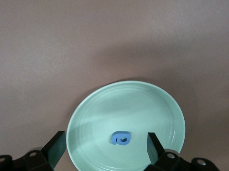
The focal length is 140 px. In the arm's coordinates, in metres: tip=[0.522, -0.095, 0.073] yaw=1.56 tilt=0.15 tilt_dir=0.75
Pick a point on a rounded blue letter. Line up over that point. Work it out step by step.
Rounded blue letter: at (121, 138)
Spot straight below the gripper: (105, 114)
Error right in the image ≈ 0.028 m
Error up in the image ≈ -0.047 m
Image right, in the arm's axes = (cos(yaw), sin(yaw)) = (cos(1.56), sin(1.56)) = (0.011, 1.000)
Image up, in the arm's axes = (-sin(yaw), cos(yaw)) = (-1.000, 0.011)
Move = error right · image right + error up · image up = 0.028 · (0.011, 1.000) + (-0.047) · (-1.000, 0.011) = (0.047, 0.027) m
Target = tip + move = (0.522, -0.095) + (0.047, 0.027) = (0.569, -0.068) m
Distance to move = √(0.047² + 0.027²) = 0.054 m
Lined up before moving (within 0.02 m)? 0.054 ≥ 0.02, so no
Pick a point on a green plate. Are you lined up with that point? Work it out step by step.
Green plate: at (125, 103)
Spot straight below the gripper: (105, 114)
Error right in the image ≈ 0.036 m
Error up in the image ≈ 0.018 m
Image right, in the arm's axes = (cos(yaw), sin(yaw)) = (cos(1.56), sin(1.56)) = (0.011, 1.000)
Image up, in the arm's axes = (-sin(yaw), cos(yaw)) = (-1.000, 0.011)
Move = error right · image right + error up · image up = 0.036 · (0.011, 1.000) + 0.018 · (-1.000, 0.011) = (-0.018, 0.036) m
Target = tip + move = (0.522, -0.095) + (-0.018, 0.036) = (0.504, -0.059) m
Distance to move = √((-0.018)² + 0.036²) = 0.040 m
Lined up (within 0.02 m)? 0.040 ≥ 0.02, so no
